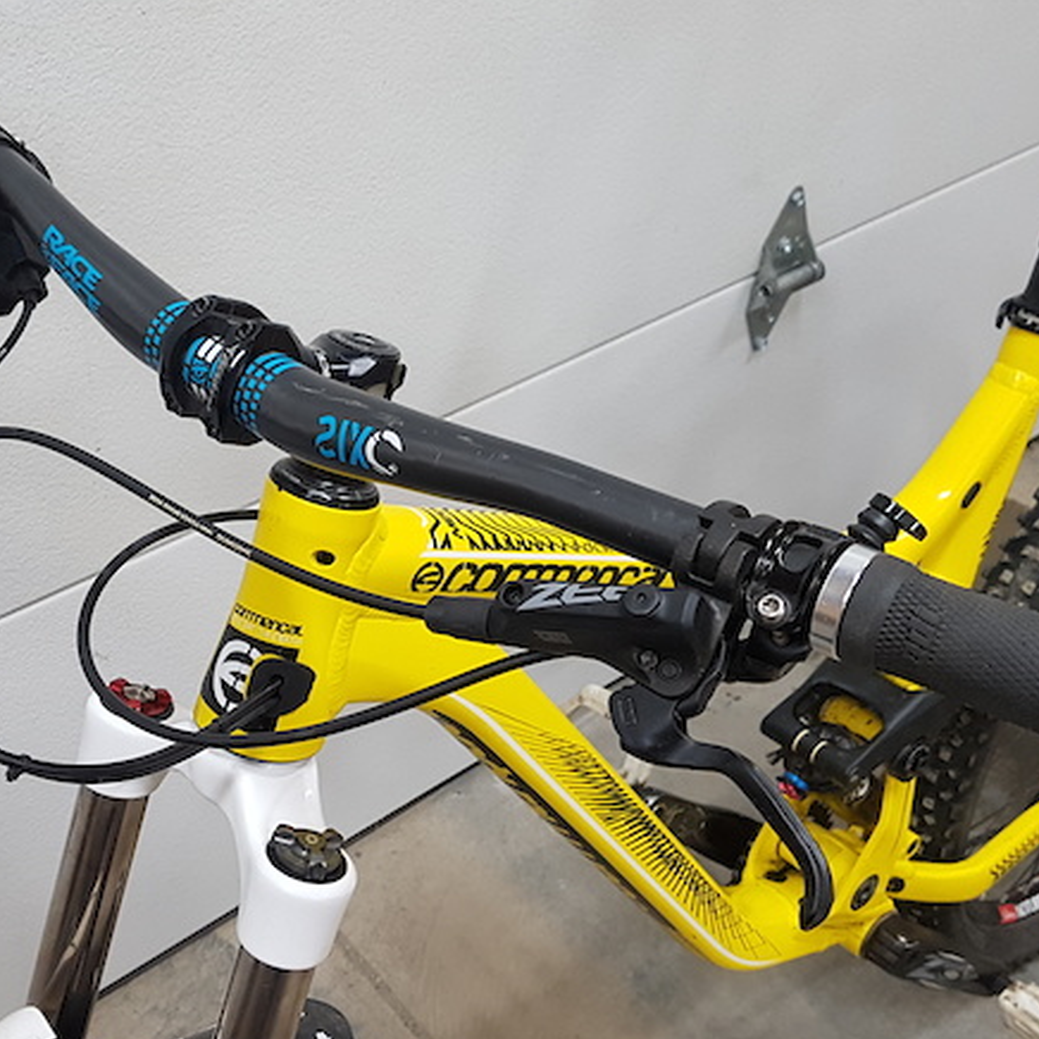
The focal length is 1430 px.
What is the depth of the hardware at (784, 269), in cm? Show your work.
Edges: (802, 186), (757, 352)
Physical size ≈ 17.4 cm
Size in the image = √((802 − 757)² + (352 − 186)²) = 172 px
Depth = focal length × physical size ÷ size in the image = 1430 × 17.4 ÷ 172 = 144.7 cm
